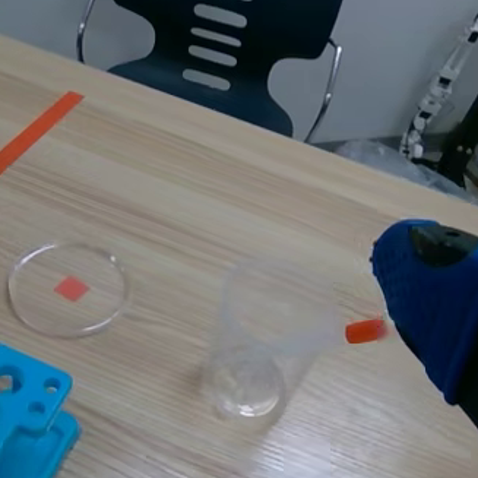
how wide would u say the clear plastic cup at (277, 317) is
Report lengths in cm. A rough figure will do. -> 6
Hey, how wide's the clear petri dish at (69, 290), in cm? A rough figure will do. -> 9
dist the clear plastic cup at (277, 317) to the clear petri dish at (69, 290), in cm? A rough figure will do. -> 16
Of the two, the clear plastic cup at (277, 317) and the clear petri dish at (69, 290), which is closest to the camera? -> clear plastic cup
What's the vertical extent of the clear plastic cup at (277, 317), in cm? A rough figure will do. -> 9
